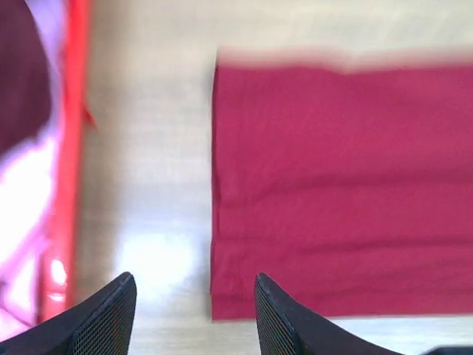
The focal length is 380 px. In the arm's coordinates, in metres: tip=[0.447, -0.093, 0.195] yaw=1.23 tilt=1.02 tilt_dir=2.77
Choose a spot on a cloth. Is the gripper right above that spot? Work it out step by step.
Cloth: pixel (365, 184)
Spot straight below the gripper: (192, 286)
Error right in the image ≈ 0.159 m
Error up in the image ≈ 0.093 m
Image right, in the arm's axes = (cos(yaw), sin(yaw)) = (cos(1.23), sin(1.23)) = (0.334, 0.942)
Image up, in the arm's axes = (-sin(yaw), cos(yaw)) = (-0.942, 0.334)
Move = error right · image right + error up · image up = 0.159 · (0.334, 0.942) + 0.093 · (-0.942, 0.334) = (-0.034, 0.181) m
Goal = tip + move = (0.447, -0.093) + (-0.034, 0.181) = (0.413, 0.088) m
Distance to move = √((-0.034)² + 0.181²) = 0.184 m
Lined up (within 0.02 m)? 0.184 ≥ 0.02, so no
